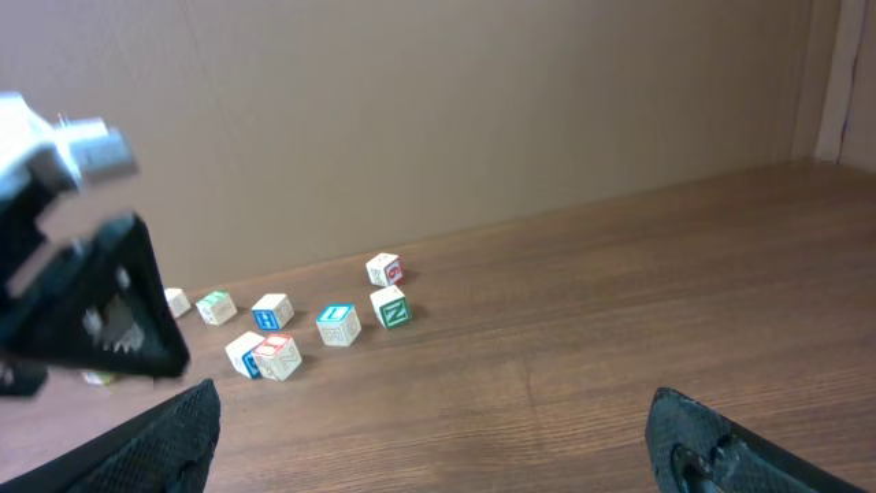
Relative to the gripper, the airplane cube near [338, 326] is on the left.
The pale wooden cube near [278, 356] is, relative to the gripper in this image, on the left.
